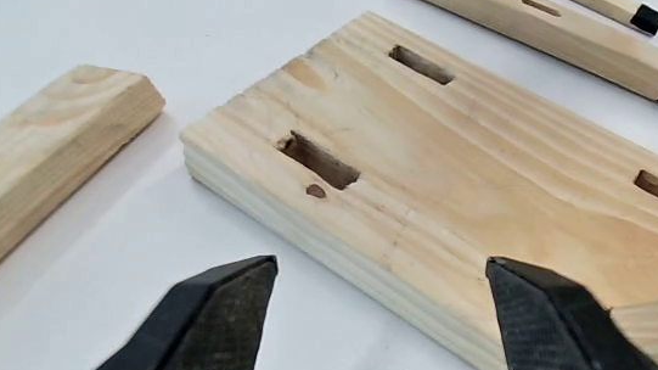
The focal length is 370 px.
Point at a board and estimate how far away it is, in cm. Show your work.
Pixel: (51, 143)
Endpoints: (2, 119), (71, 194)
Size in pixels = sqrt((71 - 2)**2 + (194 - 119)**2) = 102 px
Real size ~ 4.2 cm
Distance from the camera = focal length * real size / size in pixels = 370 * 4.2 / 102 = 15.2 cm
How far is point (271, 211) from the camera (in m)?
0.147
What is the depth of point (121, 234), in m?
0.149
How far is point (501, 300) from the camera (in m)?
0.089
